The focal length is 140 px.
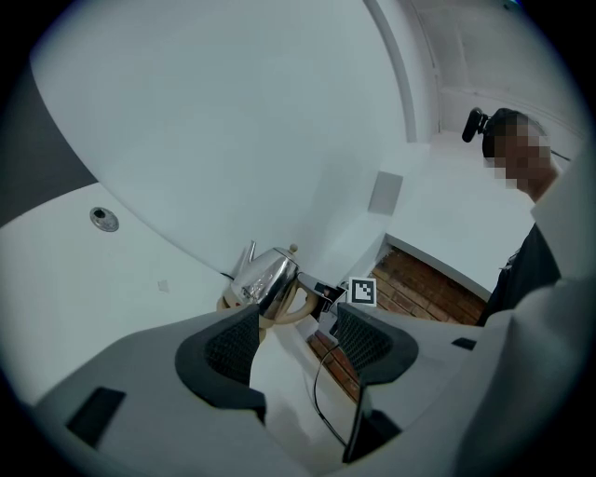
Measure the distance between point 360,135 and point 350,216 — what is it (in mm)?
383

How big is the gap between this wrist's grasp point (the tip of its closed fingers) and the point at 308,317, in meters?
0.562

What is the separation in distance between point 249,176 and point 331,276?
1.716ft

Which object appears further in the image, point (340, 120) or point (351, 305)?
point (340, 120)

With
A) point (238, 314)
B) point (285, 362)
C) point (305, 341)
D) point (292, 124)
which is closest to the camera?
point (238, 314)

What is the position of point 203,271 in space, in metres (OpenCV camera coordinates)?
(-0.263, 0.100, 0.346)

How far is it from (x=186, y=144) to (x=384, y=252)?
951 mm

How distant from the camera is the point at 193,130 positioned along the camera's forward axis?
23.6 cm

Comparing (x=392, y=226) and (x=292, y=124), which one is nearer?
(x=292, y=124)

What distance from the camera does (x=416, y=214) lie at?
63.2 cm

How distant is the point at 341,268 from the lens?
0.622 m

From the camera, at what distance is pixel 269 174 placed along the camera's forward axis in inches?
15.39

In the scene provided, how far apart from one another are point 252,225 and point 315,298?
0.282 meters

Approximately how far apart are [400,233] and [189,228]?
2.869ft

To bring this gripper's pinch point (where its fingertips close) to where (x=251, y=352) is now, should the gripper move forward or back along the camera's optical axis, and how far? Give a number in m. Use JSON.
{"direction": "back", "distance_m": 0.035}

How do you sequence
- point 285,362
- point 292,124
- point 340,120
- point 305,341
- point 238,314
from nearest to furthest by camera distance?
1. point 238,314
2. point 285,362
3. point 292,124
4. point 340,120
5. point 305,341

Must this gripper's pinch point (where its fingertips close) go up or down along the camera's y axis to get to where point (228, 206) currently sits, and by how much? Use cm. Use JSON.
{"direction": "up", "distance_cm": 13.6}

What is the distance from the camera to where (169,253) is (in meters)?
0.270

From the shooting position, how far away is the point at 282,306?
0.316 m

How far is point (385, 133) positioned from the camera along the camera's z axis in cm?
58.9

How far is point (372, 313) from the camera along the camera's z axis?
0.216ft

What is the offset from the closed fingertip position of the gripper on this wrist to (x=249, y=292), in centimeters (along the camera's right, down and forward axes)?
(-11.5, 7.2, 18.1)

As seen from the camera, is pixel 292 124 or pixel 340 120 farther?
pixel 340 120

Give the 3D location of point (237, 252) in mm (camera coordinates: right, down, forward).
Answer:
(-197, 53, 436)

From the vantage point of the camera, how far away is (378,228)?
2.147ft

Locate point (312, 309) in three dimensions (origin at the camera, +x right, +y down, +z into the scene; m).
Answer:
(0.038, 0.188, 0.331)

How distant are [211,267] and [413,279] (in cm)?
89.9
